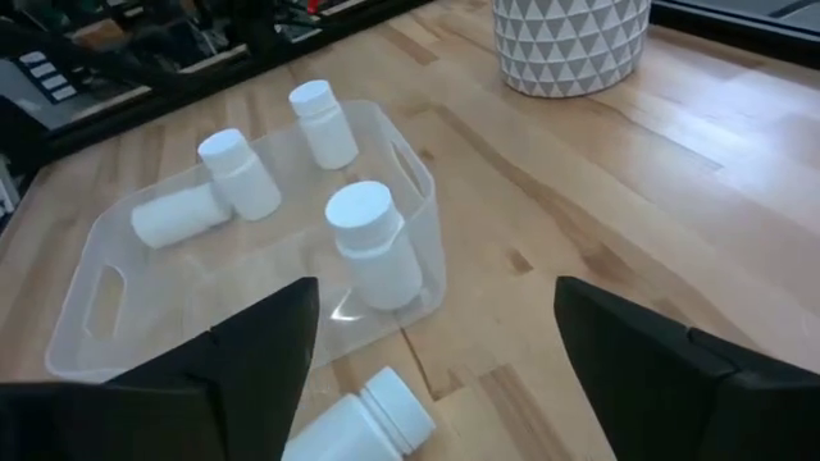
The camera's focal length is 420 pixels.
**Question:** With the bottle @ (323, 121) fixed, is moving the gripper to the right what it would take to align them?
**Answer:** No

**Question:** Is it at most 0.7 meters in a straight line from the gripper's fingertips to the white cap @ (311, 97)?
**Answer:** Yes

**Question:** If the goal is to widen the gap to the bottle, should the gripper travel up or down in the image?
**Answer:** Down

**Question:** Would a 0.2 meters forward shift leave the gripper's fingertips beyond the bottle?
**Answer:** No

